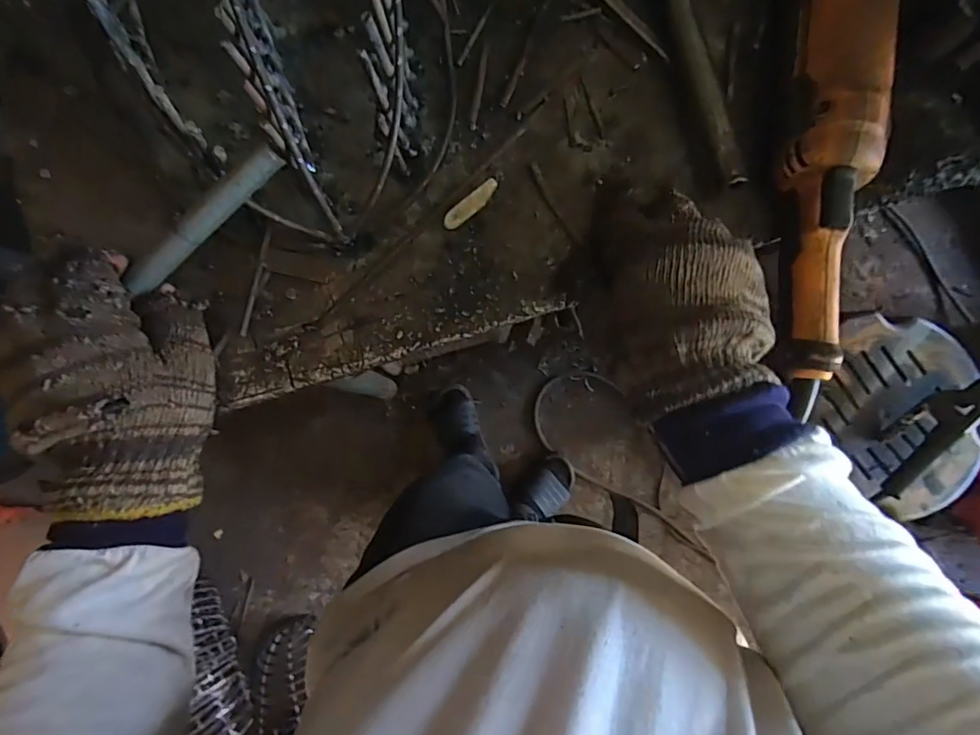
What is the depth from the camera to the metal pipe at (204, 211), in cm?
32.3
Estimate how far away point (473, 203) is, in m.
0.379
